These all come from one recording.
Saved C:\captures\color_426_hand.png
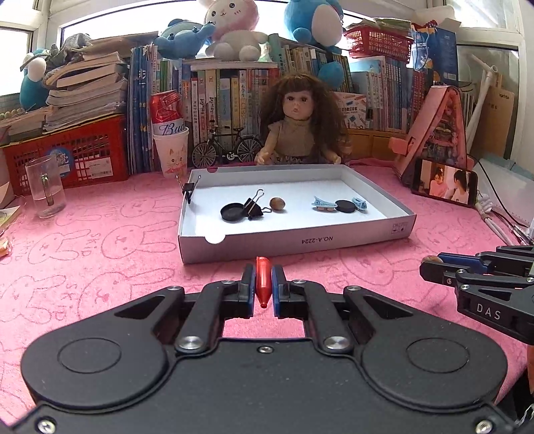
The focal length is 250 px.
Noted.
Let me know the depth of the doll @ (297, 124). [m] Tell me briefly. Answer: 0.499 m, roughly.
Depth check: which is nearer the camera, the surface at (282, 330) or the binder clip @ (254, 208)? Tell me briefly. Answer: The surface at (282, 330), by the look of it.
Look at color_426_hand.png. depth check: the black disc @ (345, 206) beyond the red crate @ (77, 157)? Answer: No
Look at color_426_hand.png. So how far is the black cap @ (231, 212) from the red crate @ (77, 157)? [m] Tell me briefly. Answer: Roughly 0.421 m in a straight line.
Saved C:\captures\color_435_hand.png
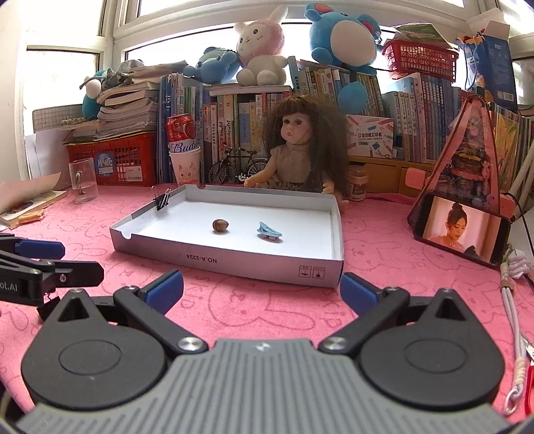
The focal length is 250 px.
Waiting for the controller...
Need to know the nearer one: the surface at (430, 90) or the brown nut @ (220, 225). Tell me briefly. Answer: The brown nut @ (220, 225) is nearer.
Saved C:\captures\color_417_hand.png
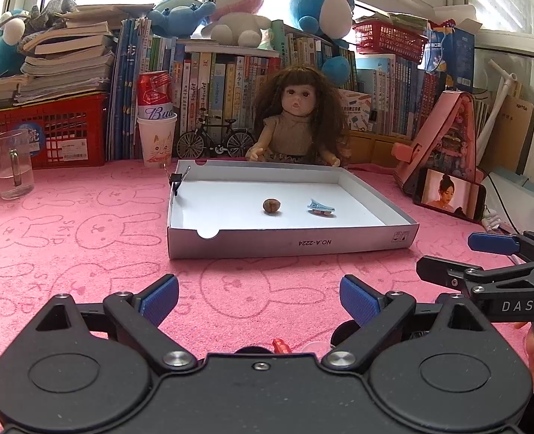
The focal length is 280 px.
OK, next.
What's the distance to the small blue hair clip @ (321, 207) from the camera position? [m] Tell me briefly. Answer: Approximately 0.390 m.
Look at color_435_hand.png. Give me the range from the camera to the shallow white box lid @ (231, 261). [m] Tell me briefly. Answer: That's 0.260 m.
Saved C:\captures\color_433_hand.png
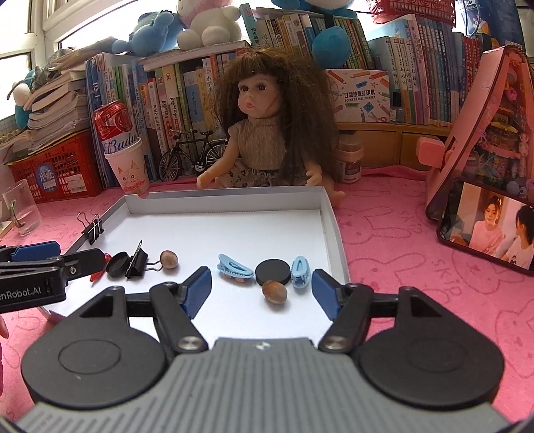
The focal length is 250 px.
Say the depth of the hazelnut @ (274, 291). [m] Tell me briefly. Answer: Its depth is about 0.195 m.
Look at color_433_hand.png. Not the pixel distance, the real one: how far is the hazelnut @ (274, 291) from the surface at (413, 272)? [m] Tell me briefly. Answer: That's roughly 0.142 m.
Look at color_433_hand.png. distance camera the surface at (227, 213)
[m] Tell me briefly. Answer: Somewhere near 0.332 m.
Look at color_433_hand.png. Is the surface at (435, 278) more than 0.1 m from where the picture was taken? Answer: Yes
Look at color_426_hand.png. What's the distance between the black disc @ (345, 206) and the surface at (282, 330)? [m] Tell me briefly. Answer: It's about 0.243 m.
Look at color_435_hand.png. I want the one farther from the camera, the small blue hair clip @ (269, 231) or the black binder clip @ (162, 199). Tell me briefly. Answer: The black binder clip, by depth.
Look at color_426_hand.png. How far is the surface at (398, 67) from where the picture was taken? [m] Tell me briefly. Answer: 0.591 m, roughly.
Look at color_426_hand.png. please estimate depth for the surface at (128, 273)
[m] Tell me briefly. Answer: 0.232 m from the camera.
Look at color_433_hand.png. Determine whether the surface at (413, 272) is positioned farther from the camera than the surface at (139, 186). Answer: No
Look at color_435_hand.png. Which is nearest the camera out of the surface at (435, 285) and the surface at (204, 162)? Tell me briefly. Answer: Closer: the surface at (435, 285)
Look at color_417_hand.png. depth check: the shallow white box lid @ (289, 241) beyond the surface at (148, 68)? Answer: No
